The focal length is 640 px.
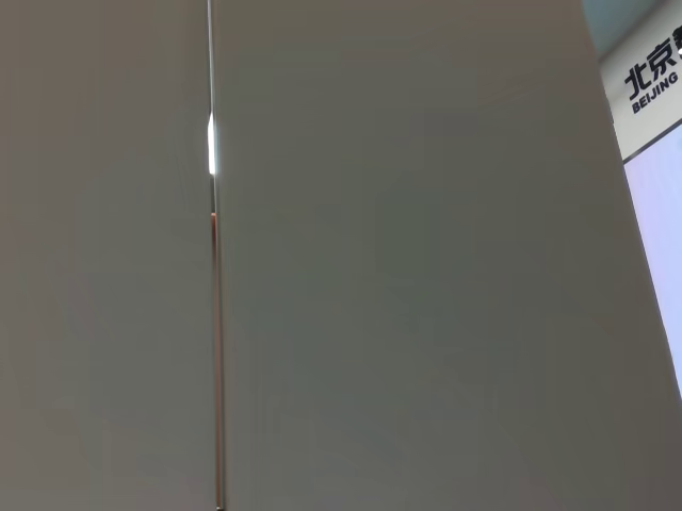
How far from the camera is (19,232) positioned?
1.557 feet

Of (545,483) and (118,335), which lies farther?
(545,483)

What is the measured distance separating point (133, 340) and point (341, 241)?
0.601 feet

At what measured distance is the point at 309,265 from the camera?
0.532 metres

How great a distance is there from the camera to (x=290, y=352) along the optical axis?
505 millimetres

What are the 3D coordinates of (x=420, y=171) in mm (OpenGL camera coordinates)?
(66, 78, -590)

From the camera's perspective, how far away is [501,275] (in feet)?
1.919

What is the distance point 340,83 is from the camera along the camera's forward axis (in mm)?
591

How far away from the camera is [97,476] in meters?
0.441

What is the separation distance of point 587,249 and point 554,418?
16.7cm

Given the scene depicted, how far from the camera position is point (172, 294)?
1.615ft

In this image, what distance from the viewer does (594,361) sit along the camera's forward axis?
0.588m

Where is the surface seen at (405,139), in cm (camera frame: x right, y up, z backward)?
(5.3, 10.8, -59.5)

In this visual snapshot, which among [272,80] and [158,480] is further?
[272,80]

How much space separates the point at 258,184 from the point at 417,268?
0.154 m

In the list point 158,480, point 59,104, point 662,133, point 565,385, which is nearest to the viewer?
point 158,480

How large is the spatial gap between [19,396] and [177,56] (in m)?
0.297

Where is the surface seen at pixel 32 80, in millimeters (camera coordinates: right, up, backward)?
(-247, 139, -510)

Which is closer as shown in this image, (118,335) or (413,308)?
(118,335)

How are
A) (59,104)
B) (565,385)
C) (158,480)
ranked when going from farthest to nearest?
(565,385) → (59,104) → (158,480)

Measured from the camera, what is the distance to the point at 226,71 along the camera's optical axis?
56.1cm

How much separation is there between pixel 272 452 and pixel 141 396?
0.339 feet

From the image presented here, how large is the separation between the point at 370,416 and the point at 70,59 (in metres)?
0.373
